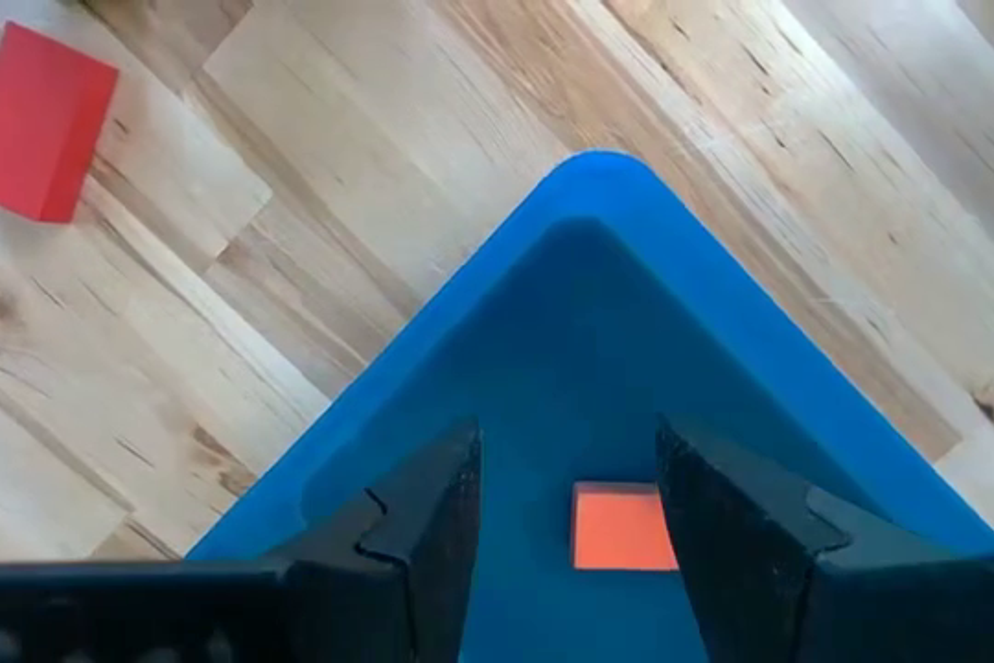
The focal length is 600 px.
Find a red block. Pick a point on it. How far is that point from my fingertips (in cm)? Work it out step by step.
Where the fingertips would meet: pixel (579, 436), depth ≈ 10.9 cm
Red block: pixel (39, 122), depth ≈ 20.5 cm
Ahead = object depth - fingertip depth = 20.5 - 10.9 = 9.6 cm
Right of the fingertips ≈ -17.7 cm
Down from the fingertips ≈ -9.2 cm
Total distance = √(ahead² + right² + down²) = √(9.6² + (-17.7)² + (-9.2)²) = 22.1 cm
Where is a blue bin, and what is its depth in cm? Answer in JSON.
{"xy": [601, 332], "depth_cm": 23.5}
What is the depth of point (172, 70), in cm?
21.8
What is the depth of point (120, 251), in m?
0.227
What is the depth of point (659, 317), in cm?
23.4
